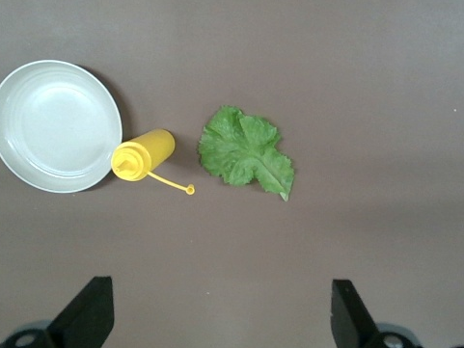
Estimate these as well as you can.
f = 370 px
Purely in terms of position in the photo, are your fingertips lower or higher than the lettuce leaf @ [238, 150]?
lower
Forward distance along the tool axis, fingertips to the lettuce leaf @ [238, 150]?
15.9 inches
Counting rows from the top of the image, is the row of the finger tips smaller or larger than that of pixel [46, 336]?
smaller
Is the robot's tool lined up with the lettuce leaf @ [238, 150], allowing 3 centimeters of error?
yes
